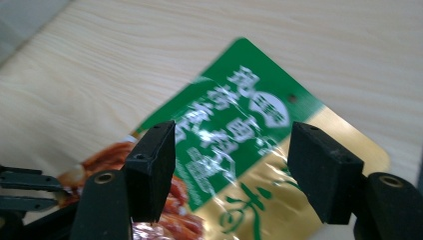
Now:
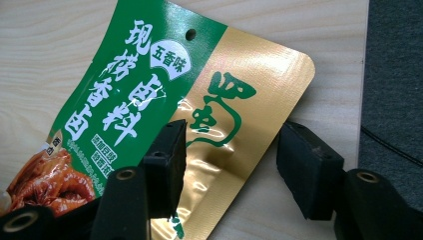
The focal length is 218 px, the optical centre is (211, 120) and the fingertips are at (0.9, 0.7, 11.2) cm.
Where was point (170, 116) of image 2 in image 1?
[264, 156]
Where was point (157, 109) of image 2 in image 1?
[253, 146]
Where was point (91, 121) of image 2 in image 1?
[189, 135]
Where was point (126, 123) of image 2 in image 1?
[223, 148]
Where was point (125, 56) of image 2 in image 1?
[226, 91]
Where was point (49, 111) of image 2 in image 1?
[135, 108]
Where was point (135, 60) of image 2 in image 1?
[236, 98]
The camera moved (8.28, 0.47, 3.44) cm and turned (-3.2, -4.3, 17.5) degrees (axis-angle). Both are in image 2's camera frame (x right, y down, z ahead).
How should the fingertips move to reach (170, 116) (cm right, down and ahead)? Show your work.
In image 1: (264, 156)
Lens distortion: small
Corrected for the turn = (264, 156) rotated by (3.2, 4.3, -17.5) degrees = (288, 124)
Shift in x = 288 - 170 = 118 px
Pixels from centre = 288 - 211 = 77 px
Depth = (focal length * move right - pixels from centre * move ahead) / shift = (218 * 8.28 - 77 * 3.44) / 118 = (1805.04 - 264.88) / 118 = 1540.16 / 118 = 13.1 cm
Right of the camera = (x - centre x) * depth / focal length = (170 - 211) * 13.1 / 218 = -2.5 cm
Down from the camera = (y - centre y) * depth / focal length = (116 - 120) * 13.1 / 218 = -0.2 cm
Offset = (right, down, depth) - fingertips = (-2.5, -0.2, 13.1) - (0.9, 0.7, 11.2) = (-3.4, -0.9, 1.9) cm
Would closing now pinch that exact spot? no
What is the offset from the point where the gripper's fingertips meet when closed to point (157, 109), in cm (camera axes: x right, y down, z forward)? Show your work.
In image 1: (253, 146)
Lens distortion: small
Corrected for the turn = (253, 146) rotated by (3.2, 4.3, -17.5) degrees = (274, 118)
Shift in x = 274 - 157 = 117 px
Pixels from centre = 274 - 211 = 63 px
Depth = (focal length * move right - pixels from centre * move ahead) / shift = (218 * 8.28 - 63 * 3.44) / 117 = (1805.04 - 216.72) / 117 = 1588.32 / 117 = 13.6 cm
Right of the camera = (x - centre x) * depth / focal length = (157 - 211) * 13.6 / 218 = -3.4 cm
Down from the camera = (y - centre y) * depth / focal length = (109 - 120) * 13.6 / 218 = -0.7 cm
Offset = (right, down, depth) - fingertips = (-3.4, -0.7, 13.6) - (0.9, 0.7, 11.2) = (-4.3, -1.4, 2.4) cm
Would closing now pinch that exact spot? no
